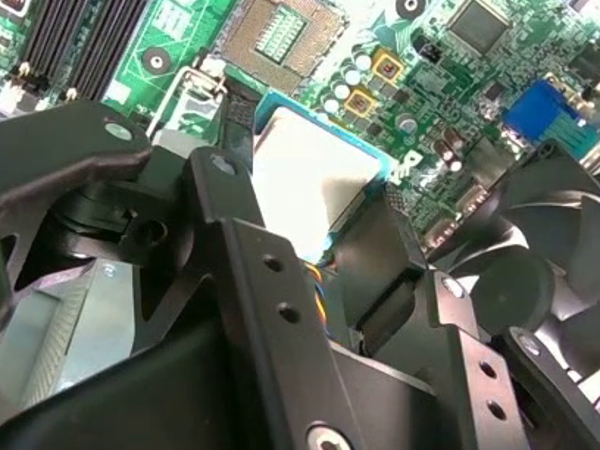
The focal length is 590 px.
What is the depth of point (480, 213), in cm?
23.2
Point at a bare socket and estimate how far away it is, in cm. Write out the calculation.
Location: (278, 27)
Opposite edges: (238, 2), (318, 60)
Apparent size = √((318 − 238)² + (60 − 2)²) = 99 px
Real size ≈ 4.0 cm
Depth = focal length × real size ÷ apparent size = 590 × 4.0 ÷ 99 = 23.8 cm
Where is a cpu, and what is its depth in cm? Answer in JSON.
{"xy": [315, 166], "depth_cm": 15.0}
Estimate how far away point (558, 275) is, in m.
0.190
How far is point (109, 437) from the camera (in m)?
0.062
